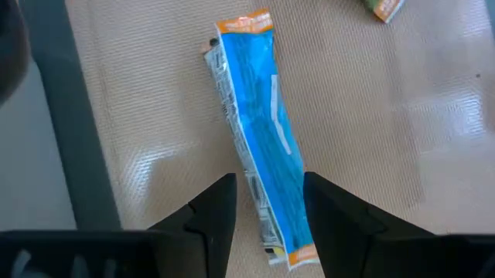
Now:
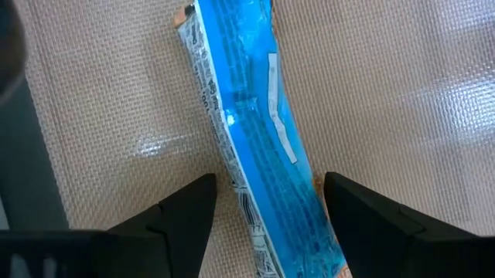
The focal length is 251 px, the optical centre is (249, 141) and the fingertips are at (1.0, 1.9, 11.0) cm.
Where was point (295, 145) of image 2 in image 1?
[291, 141]
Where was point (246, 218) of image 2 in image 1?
[254, 195]
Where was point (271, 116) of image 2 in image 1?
[273, 120]
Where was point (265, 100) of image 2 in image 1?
[269, 109]
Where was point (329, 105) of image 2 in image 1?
[316, 114]
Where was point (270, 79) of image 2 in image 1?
[272, 94]
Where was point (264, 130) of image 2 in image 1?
[268, 130]
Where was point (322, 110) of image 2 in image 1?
[311, 118]
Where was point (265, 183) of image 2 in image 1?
[269, 168]
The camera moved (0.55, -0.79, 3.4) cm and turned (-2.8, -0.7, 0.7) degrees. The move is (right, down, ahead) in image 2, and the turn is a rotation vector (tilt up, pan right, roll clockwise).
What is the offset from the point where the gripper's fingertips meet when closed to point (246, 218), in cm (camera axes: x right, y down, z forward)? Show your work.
Match in image 1: (254, 195)
Lens distortion: small
Corrected for the turn = (254, 195) rotated by (2.8, 0.7, -0.7) degrees = (258, 182)
Disparity in y = 182 − 218 = -36 px
Pixels from centre = 182 − 141 = 41 px
Depth = (focal length × move down − pixels from centre × move ahead) ÷ disparity = (251 × (-0.79) − 41 × 3.4) ÷ (-36) = (-198.29 − 139.4) ÷ (-36) = -337.69 ÷ (-36) = 9.4 cm
Right of the camera = (x − centre x) × depth ÷ focal length = (246 − 249) × 9.4 ÷ 251 = -0.1 cm
Down from the camera = (y − centre y) × depth ÷ focal length = (218 − 141) × 9.4 ÷ 251 = 2.9 cm
From the fingertips = (right, down, depth) − fingertips = (-0.1, 2.9, 9.4) − (1.0, 1.9, 11.0) = (-1.1, 1.0, -1.6) cm
Between the fingers? yes
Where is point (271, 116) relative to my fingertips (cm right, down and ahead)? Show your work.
Match in image 1: (273, 120)
Lens distortion: small
Corrected for the turn = (273, 120) rotated by (2.8, 0.7, -0.7) degrees = (276, 107)
Disparity in y = 107 − 116 = -9 px, too small to triangulate
Estimated depth ≈ 9.8 cm
Right of the camera = (x − centre x) × depth ÷ focal length = (271 − 249) × 9.8 ÷ 251 = 0.9 cm
Down from the camera = (y − centre y) × depth ÷ focal length = (116 − 141) × 9.8 ÷ 251 = -1.0 cm
From the fingertips = (right, down, depth) − fingertips = (0.9, -1.0, 9.8) − (1.0, 1.9, 11.0) = (-0.1, -2.9, -1.2) cm
Between the fingers? no
